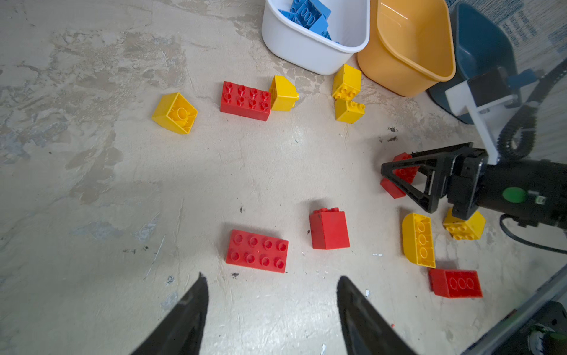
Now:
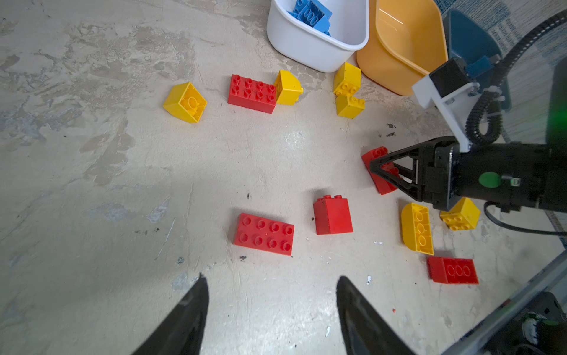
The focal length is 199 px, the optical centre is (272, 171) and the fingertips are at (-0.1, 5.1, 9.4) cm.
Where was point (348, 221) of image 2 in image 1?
[345, 236]
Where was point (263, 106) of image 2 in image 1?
[257, 113]
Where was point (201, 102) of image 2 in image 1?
[192, 111]
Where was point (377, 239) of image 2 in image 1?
[376, 251]
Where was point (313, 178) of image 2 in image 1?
[310, 189]
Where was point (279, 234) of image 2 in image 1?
[272, 251]
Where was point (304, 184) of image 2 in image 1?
[299, 195]
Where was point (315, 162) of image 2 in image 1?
[312, 171]
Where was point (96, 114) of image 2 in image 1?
[82, 128]
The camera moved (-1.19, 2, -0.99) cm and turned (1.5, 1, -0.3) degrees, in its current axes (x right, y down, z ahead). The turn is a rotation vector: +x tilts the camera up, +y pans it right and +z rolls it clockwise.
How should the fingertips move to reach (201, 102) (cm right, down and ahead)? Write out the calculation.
In image 1: (192, 111)
Lens distortion: small
Without the rotation = (192, 111) rotated by (-1.5, -1, 0.3) degrees = (189, 116)
Shift in y = 116 - 102 = 14 px
Pixels from centre = 116 - 171 = -55 px
Depth = (focal length * move down - pixels from centre * move ahead) / shift = (199 * 2 - (-55) * (-0.99)) / 14 = (398 - 54.45) / 14 = 343.55 / 14 = 24.5 cm
Right of the camera: about -8.8 cm
Down from the camera: about -8.0 cm
From the fingertips = (right, down, depth) - fingertips = (-8.8, -8.0, 24.5) - (-0.1, 5.1, 9.4) = (-8.7, -13.1, 15.1) cm
If I closed now, would that point be between the fingertips? no
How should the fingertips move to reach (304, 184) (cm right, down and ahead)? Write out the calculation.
In image 1: (299, 195)
Lens distortion: small
Without the rotation = (299, 195) rotated by (-1.5, -1, 0.3) degrees = (295, 200)
Shift in y = 200 - 184 = 16 px
Pixels from centre = 200 - 171 = 29 px
Depth = (focal length * move down - pixels from centre * move ahead) / shift = (199 * 2 - 29 * (-0.99)) / 16 = (398 - (-28.71)) / 16 = 426.71 / 16 = 26.7 cm
Right of the camera: about 4.2 cm
Down from the camera: about 1.6 cm
From the fingertips = (right, down, depth) - fingertips = (4.2, 1.6, 26.7) - (-0.1, 5.1, 9.4) = (4.3, -3.5, 17.3) cm
If I closed now, would that point be between the fingertips? no
